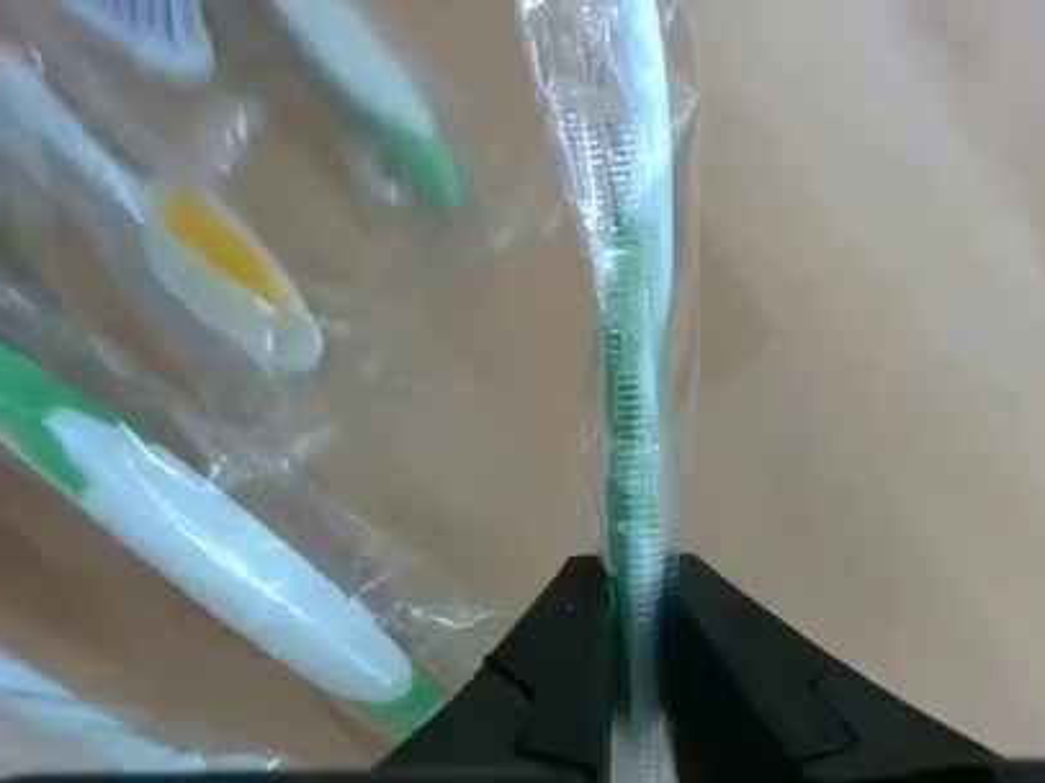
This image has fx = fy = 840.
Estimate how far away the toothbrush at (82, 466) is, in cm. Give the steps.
Physical size ≈ 1.4 cm
Edge pixels: (62, 494), (118, 420)
Size in pixels = √((118 − 62)² + (494 − 420)²) = 93 px
Depth = focal length × physical size / size in pixels = 840 × 1.4 / 93 = 12.6 cm
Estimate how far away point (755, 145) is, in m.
0.136
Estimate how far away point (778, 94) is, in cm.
13.6
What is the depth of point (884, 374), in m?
0.137
